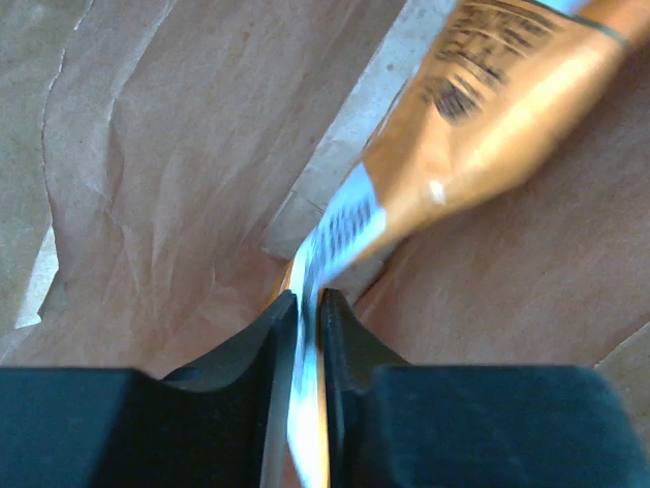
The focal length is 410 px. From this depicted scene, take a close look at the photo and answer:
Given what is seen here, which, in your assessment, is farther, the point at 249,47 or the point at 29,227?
the point at 249,47

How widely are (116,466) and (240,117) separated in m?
0.225

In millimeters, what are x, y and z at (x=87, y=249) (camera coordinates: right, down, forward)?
(-106, 3, 180)

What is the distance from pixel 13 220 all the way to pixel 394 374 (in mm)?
158

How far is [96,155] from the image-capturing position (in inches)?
6.35

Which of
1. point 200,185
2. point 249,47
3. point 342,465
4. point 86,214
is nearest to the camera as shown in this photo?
point 342,465

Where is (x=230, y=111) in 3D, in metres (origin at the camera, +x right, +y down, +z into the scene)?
(-0.051, -0.072, 0.222)

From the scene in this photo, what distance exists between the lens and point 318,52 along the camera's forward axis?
0.246m

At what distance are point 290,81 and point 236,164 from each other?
6.2 cm

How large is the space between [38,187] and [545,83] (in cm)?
16.2

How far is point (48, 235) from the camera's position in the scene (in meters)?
0.156

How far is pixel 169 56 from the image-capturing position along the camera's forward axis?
160 mm

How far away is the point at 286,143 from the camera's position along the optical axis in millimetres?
290

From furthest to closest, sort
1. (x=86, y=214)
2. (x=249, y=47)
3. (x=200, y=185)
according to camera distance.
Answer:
(x=200, y=185) > (x=249, y=47) > (x=86, y=214)

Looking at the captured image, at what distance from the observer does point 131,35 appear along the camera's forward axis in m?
0.143

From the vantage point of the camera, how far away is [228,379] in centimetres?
6.7

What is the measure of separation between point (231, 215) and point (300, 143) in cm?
7.5

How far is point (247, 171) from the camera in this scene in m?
0.272

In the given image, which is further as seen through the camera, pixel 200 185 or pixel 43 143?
pixel 200 185

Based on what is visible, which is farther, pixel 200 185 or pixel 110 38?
pixel 200 185

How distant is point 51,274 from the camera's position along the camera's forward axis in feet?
0.542

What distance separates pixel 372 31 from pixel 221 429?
0.280 m

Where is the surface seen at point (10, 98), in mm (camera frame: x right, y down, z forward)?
(-96, -45, 124)
